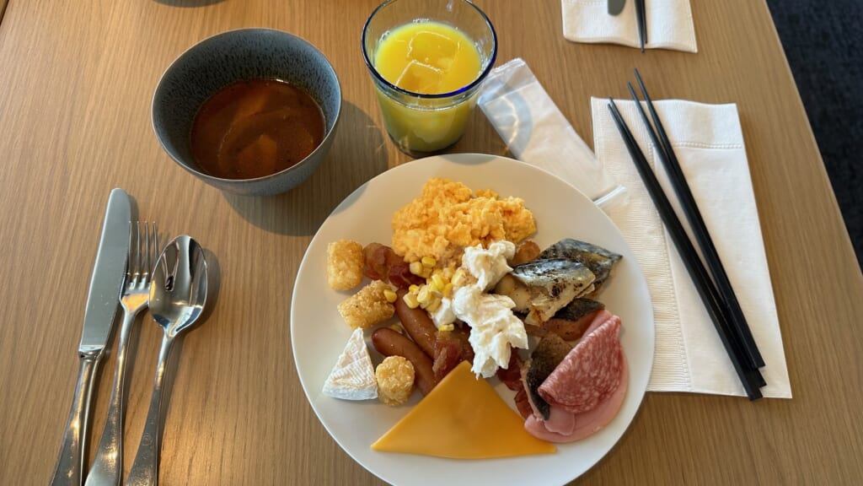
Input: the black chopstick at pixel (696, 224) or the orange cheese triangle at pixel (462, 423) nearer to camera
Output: The orange cheese triangle
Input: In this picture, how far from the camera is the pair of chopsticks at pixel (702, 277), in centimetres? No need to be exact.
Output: 40 centimetres
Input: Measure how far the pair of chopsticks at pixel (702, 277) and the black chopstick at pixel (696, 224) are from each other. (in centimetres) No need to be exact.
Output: 4 centimetres
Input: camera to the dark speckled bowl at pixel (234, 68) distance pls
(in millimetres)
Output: 391 millimetres
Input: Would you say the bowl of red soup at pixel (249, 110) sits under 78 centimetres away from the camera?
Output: Yes
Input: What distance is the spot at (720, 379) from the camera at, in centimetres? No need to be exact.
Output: 37 centimetres
